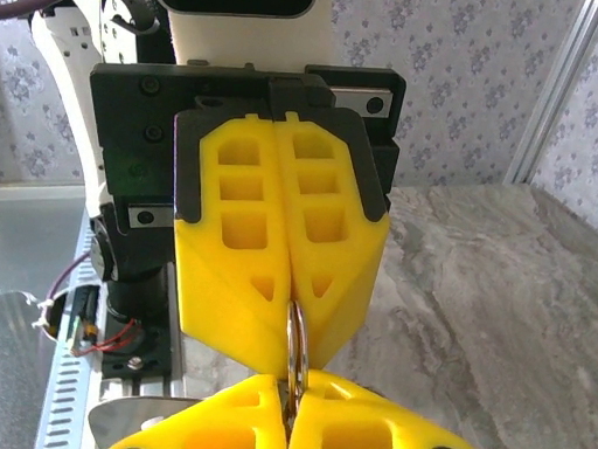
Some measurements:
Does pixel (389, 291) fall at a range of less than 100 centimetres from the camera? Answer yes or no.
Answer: yes
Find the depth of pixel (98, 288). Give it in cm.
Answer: 55.6 centimetres
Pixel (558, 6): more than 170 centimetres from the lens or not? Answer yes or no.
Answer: no
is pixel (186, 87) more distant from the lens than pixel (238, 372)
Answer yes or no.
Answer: no
